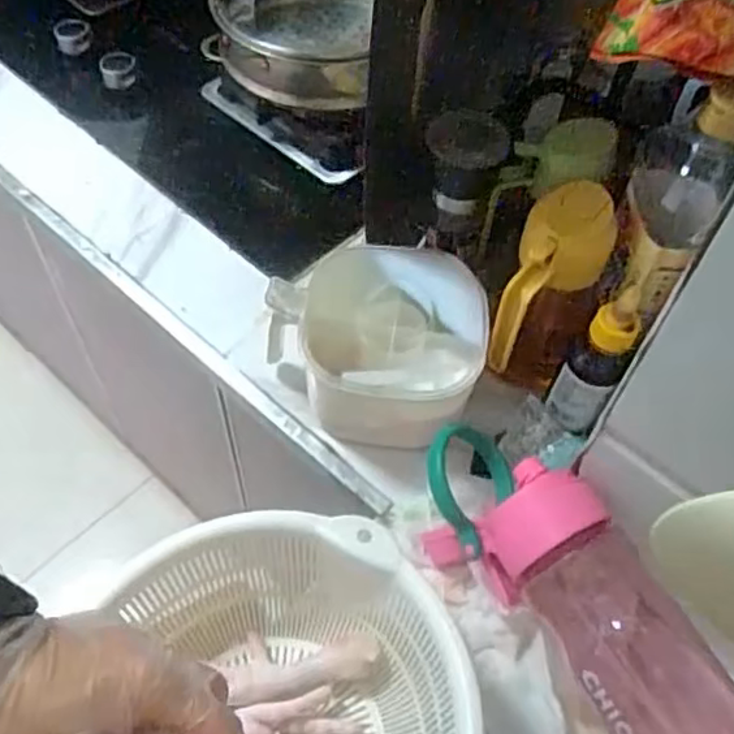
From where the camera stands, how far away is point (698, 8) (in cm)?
40.8

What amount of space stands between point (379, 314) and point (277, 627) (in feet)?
0.77

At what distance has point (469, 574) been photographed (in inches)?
21.09

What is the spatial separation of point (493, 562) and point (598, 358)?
0.17 metres

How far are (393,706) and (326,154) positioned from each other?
0.55 metres

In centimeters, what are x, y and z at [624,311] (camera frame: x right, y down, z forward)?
(17.7, -3.8, 51.0)

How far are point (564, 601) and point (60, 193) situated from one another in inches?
23.72

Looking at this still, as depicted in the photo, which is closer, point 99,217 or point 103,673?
point 103,673

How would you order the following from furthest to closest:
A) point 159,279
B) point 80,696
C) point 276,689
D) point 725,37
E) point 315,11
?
point 315,11
point 159,279
point 276,689
point 725,37
point 80,696

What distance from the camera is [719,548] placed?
276mm

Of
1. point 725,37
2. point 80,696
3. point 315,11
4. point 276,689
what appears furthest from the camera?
point 315,11

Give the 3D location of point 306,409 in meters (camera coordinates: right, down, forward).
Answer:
(-0.049, 0.034, 0.617)

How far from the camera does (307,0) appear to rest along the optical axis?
2.750 ft

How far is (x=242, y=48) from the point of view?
0.71 meters

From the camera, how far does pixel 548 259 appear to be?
509 mm

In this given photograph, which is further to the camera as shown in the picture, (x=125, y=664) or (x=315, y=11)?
(x=315, y=11)

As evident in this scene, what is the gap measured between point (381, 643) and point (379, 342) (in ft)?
0.69

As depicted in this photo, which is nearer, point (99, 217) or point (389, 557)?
point (389, 557)

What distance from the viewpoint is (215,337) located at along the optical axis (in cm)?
65.3

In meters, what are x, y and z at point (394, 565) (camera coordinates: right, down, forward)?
(0.017, 0.119, 0.455)

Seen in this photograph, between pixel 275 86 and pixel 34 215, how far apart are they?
269mm

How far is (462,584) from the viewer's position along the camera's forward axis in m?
0.54

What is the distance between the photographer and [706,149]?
0.47 metres
